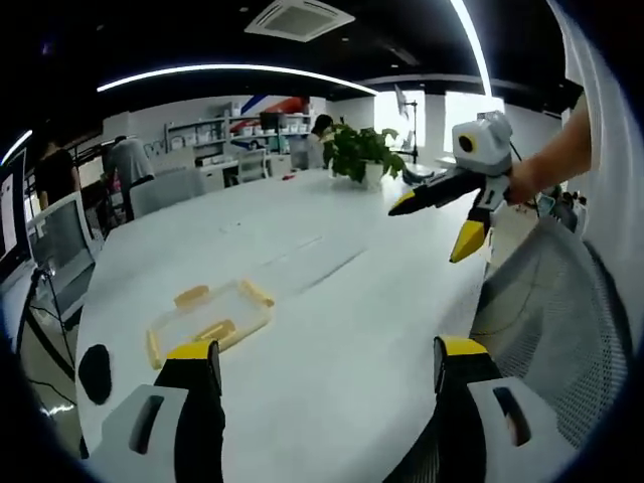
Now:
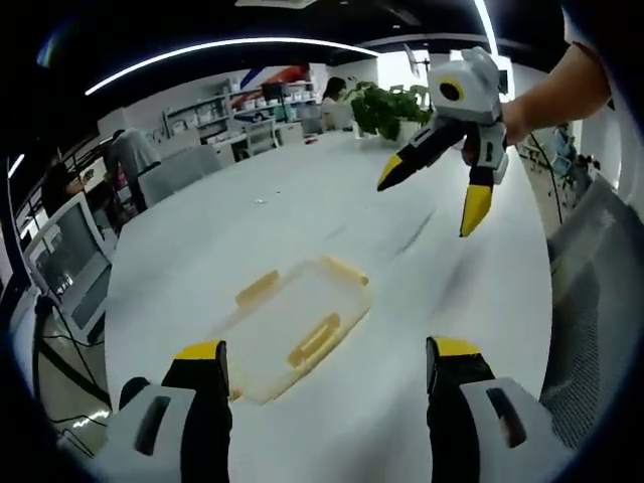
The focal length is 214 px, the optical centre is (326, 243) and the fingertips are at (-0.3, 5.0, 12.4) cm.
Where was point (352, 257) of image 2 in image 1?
[268, 283]
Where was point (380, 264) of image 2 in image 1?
[292, 291]
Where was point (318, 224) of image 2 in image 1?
[258, 254]
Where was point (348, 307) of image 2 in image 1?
[250, 320]
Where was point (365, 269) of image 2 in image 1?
[275, 294]
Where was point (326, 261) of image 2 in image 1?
[244, 283]
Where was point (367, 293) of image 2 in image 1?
[269, 312]
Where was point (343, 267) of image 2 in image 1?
[254, 290]
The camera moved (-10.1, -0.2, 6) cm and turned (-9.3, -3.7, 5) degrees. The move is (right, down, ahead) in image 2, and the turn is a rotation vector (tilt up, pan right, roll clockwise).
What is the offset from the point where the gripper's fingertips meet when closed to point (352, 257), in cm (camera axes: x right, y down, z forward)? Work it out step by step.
Same point in image 1: (268, 283)
Lens distortion: small
Corrected for the turn = (268, 283) rotated by (9.3, 3.7, -5) degrees = (286, 252)
Parallax in x = 286 - 352 = -66 px
Pixels from centre = 286 - 326 = -40 px
Depth = (focal length × move right - pixels from centre × move ahead) / parallax = (214 × (-10.1) - (-40) × 6) / (-66) = (-2161.4 - (-240)) / (-66) = -1921.4 / (-66) = 29.1 cm
Right of the camera = (x - centre x) × depth / focal length = (352 - 326) × 29.1 / 214 = 3.5 cm
Down from the camera = (y - centre y) × depth / focal length = (257 - 243) × 29.1 / 214 = 1.9 cm
Offset = (right, down, depth) - fingertips = (3.5, 1.9, 29.1) - (-0.3, 5.0, 12.4) = (3.8, -3.1, 16.7) cm
Between the fingers? no
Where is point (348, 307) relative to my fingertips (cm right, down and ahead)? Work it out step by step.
Same point in image 1: (250, 320)
Lens distortion: too large to triangulate
Depth by eye ≈ 22.6 cm
Right of the camera ≈ 2.4 cm
Down from the camera ≈ 7.0 cm
Offset = (right, down, depth) - fingertips = (2.4, 7.0, 22.6) - (-0.3, 5.0, 12.4) = (2.7, 2.0, 10.2) cm
Between the fingers? no
